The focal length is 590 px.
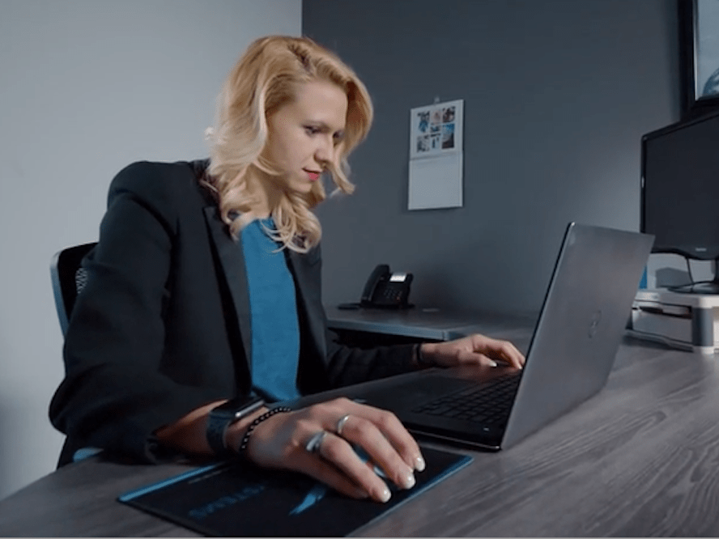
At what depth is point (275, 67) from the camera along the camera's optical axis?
3.64 ft

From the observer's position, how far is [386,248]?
241cm

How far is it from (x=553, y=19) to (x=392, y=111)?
706 mm

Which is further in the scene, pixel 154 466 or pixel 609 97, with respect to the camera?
pixel 609 97

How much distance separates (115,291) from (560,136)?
1589 millimetres

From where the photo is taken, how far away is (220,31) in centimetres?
245

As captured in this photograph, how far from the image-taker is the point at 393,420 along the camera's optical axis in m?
0.52

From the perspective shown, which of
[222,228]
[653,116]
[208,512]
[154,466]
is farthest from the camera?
[653,116]

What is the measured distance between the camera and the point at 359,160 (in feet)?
8.21

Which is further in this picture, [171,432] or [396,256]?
[396,256]

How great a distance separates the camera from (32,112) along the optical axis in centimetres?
187

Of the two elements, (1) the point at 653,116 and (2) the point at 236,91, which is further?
(1) the point at 653,116

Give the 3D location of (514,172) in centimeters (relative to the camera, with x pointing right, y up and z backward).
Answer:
(54, 34, -204)

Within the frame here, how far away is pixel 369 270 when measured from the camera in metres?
2.46

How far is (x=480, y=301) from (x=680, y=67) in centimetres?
96

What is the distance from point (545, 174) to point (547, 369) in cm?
148

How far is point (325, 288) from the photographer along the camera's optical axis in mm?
2626

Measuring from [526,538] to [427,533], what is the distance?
0.07 meters

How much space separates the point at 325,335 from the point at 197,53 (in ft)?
5.15

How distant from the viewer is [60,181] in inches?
76.5

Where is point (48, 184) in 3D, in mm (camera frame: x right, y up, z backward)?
(-988, 269, -1913)

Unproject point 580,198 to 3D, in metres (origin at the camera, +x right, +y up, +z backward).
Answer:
(0.71, 0.23, -1.88)

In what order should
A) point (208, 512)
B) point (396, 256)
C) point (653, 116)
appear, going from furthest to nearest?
point (396, 256) → point (653, 116) → point (208, 512)
